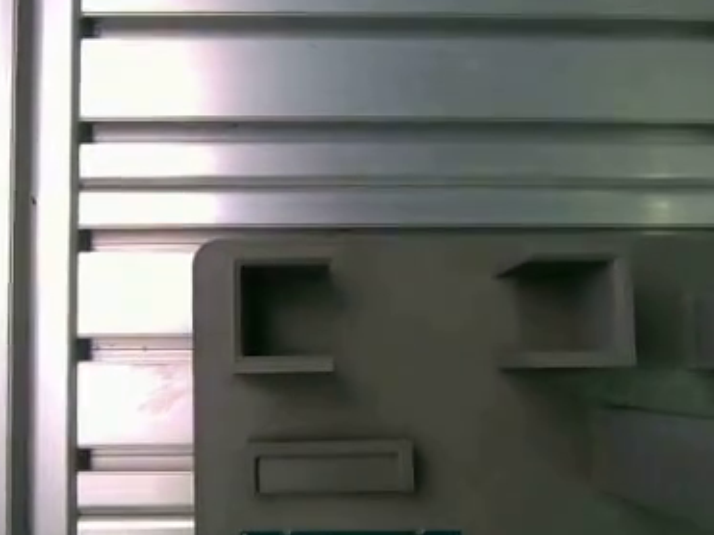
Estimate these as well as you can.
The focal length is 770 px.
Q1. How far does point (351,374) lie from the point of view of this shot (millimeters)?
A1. 271 millimeters

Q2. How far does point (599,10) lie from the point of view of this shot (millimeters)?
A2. 302 millimeters

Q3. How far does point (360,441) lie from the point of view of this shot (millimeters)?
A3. 260 millimeters

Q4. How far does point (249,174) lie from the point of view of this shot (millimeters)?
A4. 283 millimeters

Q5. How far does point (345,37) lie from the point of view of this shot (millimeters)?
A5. 293 millimeters

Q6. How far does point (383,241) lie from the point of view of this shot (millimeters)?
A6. 278 millimeters

